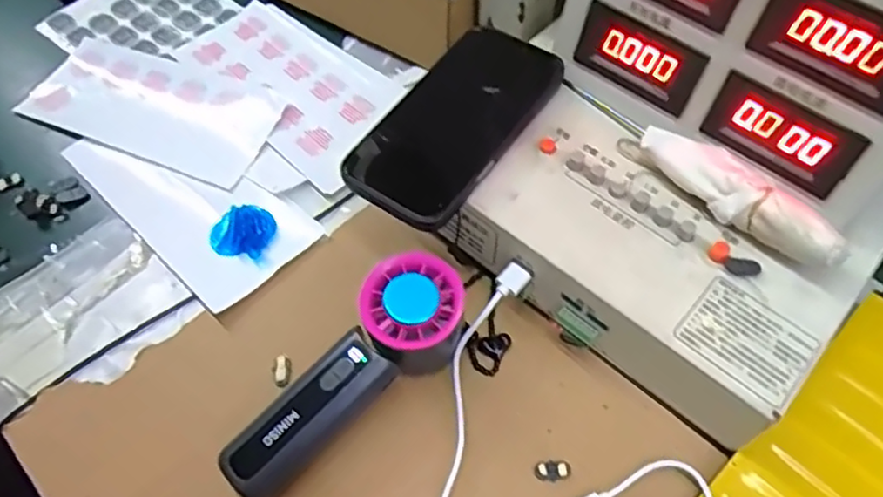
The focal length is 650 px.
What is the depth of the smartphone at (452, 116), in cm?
39.7
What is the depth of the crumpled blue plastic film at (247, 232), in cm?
43.5
